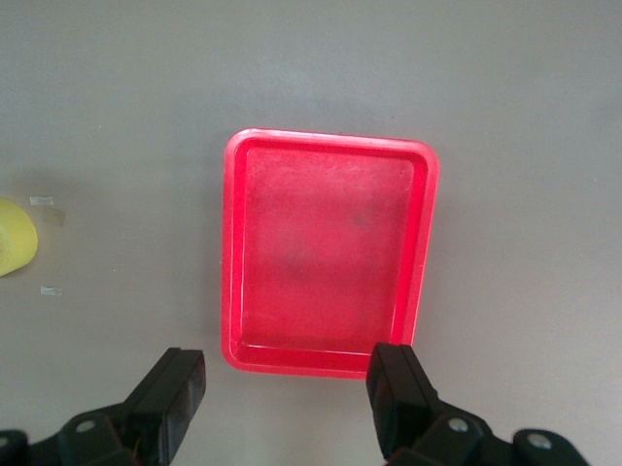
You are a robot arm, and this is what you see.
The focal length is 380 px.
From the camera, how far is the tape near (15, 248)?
19.0 inches
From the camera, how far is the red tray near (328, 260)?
20.5 inches
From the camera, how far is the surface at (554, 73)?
18.1 inches
